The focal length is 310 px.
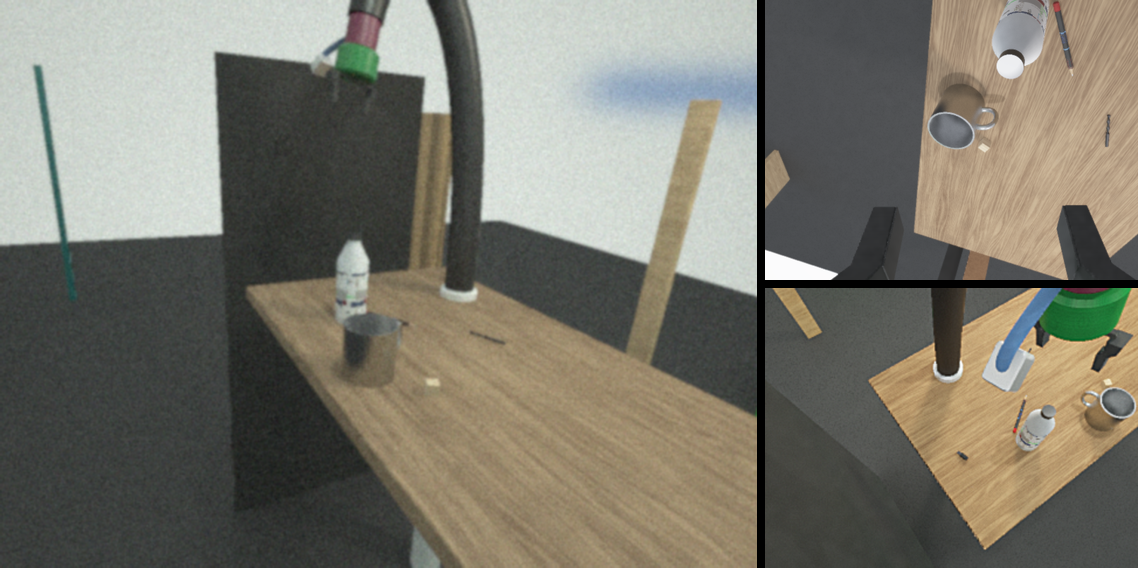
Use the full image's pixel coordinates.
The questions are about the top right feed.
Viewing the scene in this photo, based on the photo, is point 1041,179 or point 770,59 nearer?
point 1041,179

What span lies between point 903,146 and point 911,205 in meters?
0.717

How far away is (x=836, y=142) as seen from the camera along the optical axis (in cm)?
236.9

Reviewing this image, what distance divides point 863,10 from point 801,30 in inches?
16.74

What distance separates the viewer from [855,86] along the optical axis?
1923mm

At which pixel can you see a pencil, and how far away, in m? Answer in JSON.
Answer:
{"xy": [1063, 36], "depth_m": 0.474}

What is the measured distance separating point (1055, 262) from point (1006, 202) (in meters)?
0.317

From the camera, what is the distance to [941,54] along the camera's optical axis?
57.2cm

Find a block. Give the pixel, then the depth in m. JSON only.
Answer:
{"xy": [984, 144], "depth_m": 0.670}

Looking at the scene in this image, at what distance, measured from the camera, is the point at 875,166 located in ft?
8.011

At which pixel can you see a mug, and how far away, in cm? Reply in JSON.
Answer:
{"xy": [963, 107], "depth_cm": 55.5}

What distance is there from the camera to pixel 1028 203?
2.613 feet

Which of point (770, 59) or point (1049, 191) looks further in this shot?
point (770, 59)

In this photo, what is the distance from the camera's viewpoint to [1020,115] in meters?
0.613

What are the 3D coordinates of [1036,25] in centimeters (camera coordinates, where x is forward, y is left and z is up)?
(36.2, -10.1, 13.6)

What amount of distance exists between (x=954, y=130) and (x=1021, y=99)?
0.148 meters

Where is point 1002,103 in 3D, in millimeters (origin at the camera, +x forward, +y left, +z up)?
(606, -101, 71)

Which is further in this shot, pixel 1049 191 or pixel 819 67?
pixel 819 67

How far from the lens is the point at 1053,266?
0.984 m

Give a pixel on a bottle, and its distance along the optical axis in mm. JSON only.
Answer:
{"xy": [1021, 30], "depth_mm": 353}

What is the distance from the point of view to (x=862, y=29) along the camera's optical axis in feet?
5.355
